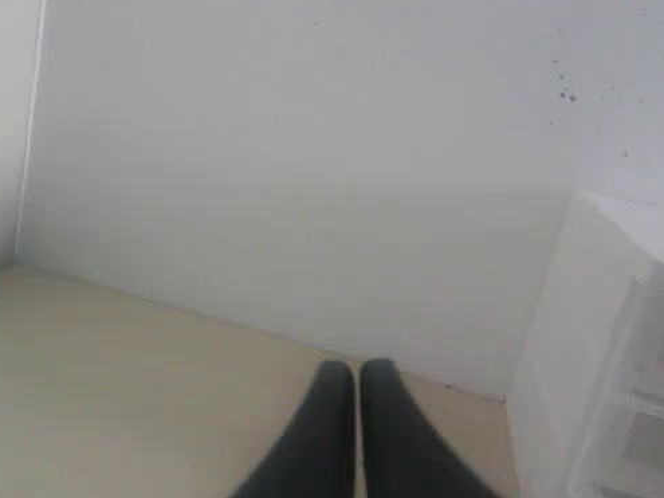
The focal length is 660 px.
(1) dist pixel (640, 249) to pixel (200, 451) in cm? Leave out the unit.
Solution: 34.2
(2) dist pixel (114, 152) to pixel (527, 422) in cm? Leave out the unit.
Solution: 47.9
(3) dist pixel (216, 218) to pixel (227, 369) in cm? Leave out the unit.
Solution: 15.7
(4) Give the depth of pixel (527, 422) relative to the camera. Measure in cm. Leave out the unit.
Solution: 58.2
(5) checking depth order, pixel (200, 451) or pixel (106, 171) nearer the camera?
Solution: pixel (200, 451)
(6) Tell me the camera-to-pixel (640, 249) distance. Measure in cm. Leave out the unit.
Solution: 41.5
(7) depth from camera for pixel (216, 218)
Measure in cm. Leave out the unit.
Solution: 68.5
